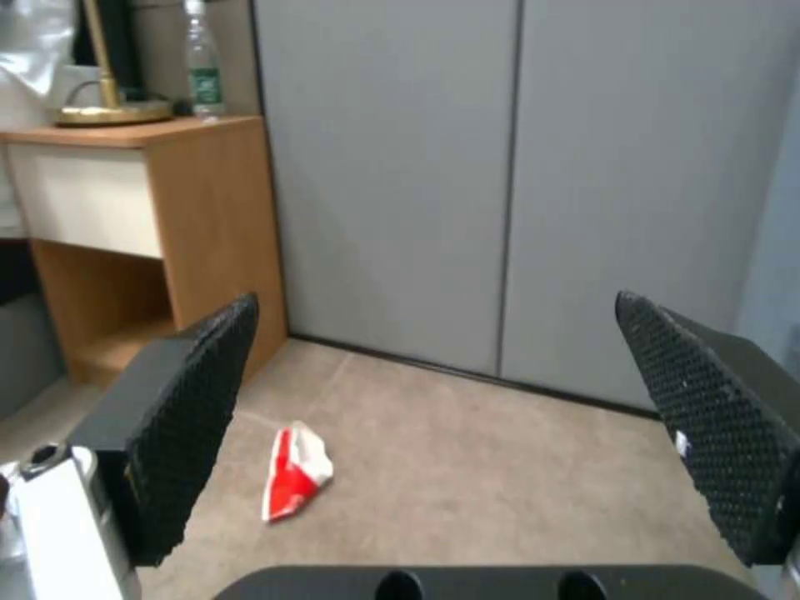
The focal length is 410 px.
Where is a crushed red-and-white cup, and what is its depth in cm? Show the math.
Location: (296, 472)
Edges: (268, 468), (330, 481)
Size in pixels = sqrt((330 - 268)^2 + (481 - 468)^2) = 63 px
Actual size: about 11.2 cm
Distance from the camera = focal length * actual size / size in pixels = 410 * 11.2 / 63 = 72.9 cm
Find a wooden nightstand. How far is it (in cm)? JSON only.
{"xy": [141, 207], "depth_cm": 72.1}
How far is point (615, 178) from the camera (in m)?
0.715
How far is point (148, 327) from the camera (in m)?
1.046
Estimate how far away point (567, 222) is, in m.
0.770
